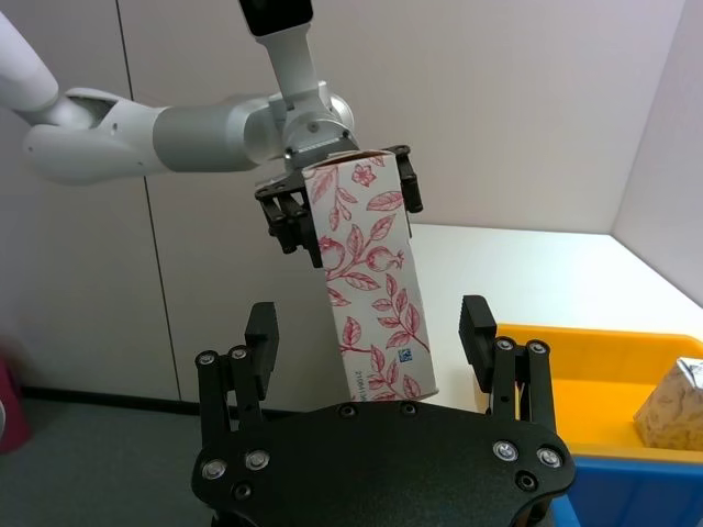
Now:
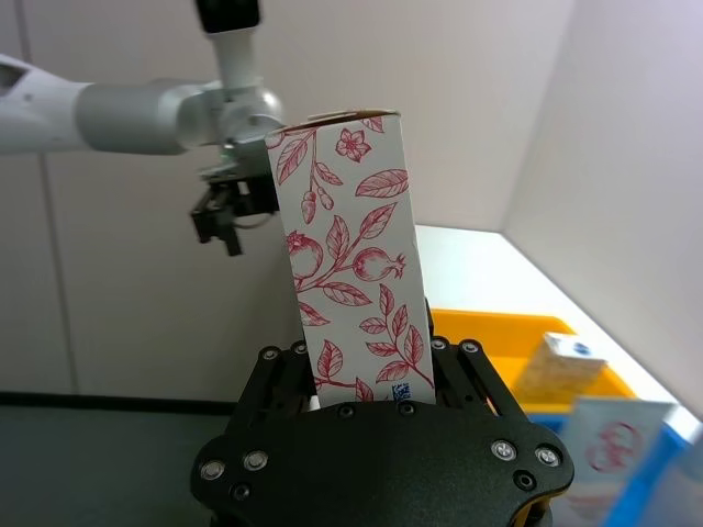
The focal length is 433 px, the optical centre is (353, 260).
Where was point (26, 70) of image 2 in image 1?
[115, 102]
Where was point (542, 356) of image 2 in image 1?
[674, 386]
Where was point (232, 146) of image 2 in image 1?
[290, 156]
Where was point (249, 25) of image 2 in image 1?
[298, 24]
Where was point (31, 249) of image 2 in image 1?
[140, 268]
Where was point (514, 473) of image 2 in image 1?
on the gripper
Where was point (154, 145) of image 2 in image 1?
[226, 162]
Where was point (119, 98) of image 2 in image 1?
[192, 118]
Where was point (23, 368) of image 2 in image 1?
[138, 376]
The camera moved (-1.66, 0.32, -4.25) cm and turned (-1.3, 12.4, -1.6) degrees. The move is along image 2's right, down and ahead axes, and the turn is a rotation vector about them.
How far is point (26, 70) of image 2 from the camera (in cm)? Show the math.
In image 1: (115, 102)
Lens distortion: small
Without the rotation = (115, 102) rotated by (1.3, -12.4, 1.6) degrees = (-23, 54)
Parallax in x = -23 − 26 = -49 px
Pixels from centre = -23 − 353 = -376 px
Depth = (focal length × move right − pixels from centre × move ahead) ÷ parallax = (433 × (-1.66) − (-376) × (-4.25)) ÷ (-49) = (-718.78 − 1598) ÷ (-49) = -2316.78 ÷ (-49) = 47.3 cm
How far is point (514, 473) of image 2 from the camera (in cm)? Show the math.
In image 1: it moves with the camera, so can't triangulate
Estimated depth ≈ 10.2 cm
